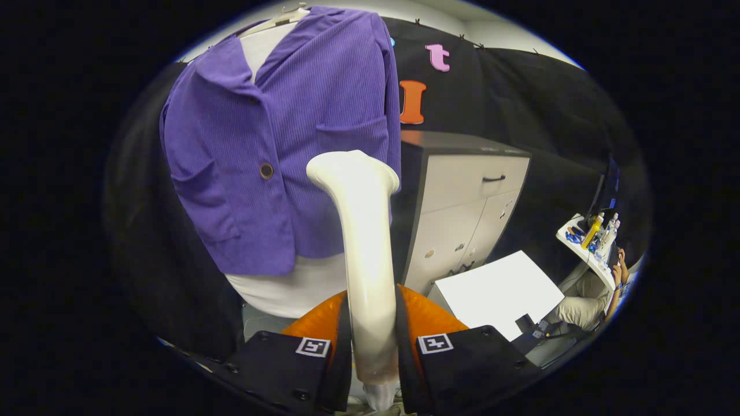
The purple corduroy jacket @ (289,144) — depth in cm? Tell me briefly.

Seen from the camera, the purple corduroy jacket @ (289,144) lies at a depth of 24 cm.

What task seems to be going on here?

Probably steaming or tending a jacket

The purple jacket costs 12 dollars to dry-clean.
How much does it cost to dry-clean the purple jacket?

It costs 12 dollars to dry-clean.

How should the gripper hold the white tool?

Grip it firmly by its long handle, keeping the curved head free.

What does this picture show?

A gripper holds a white curved-headed tool in front of a hanging purple jacket, with a cabinet, dark curtains and a seated person in the background.

